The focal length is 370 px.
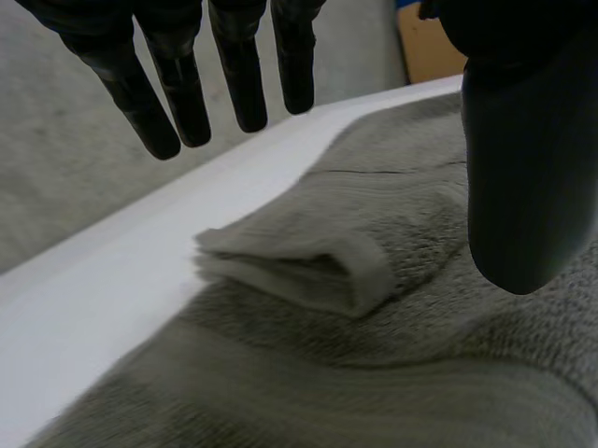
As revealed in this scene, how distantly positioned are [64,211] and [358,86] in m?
0.845

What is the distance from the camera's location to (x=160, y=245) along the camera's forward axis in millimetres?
365

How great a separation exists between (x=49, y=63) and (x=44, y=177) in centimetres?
16.5

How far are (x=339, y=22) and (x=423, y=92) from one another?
1.863 ft

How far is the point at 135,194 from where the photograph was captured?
2.054 ft

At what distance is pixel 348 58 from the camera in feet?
3.418

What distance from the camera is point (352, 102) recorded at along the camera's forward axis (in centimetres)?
74.4

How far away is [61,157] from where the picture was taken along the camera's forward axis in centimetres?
54.3

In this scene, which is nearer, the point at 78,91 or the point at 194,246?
the point at 194,246

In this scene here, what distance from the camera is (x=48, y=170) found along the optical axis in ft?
1.746

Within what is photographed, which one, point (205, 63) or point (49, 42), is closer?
point (49, 42)

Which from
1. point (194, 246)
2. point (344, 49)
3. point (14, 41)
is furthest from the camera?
point (344, 49)

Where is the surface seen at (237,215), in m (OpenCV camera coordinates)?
(-0.060, -0.012, 0.357)

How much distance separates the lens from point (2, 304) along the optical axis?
383 millimetres

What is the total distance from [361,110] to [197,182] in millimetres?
296

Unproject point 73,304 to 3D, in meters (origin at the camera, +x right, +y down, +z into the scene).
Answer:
(-0.193, 0.066, 0.311)

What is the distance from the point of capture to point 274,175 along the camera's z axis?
44.3cm

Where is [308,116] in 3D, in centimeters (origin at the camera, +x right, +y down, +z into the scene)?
(1.9, -23.3, 77.0)

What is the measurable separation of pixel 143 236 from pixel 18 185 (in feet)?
0.801

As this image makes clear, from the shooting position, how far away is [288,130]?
2.314ft

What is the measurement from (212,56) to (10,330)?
0.598 m

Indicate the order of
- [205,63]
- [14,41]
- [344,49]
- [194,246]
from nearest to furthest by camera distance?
1. [194,246]
2. [14,41]
3. [205,63]
4. [344,49]

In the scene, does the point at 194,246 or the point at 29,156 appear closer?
the point at 194,246
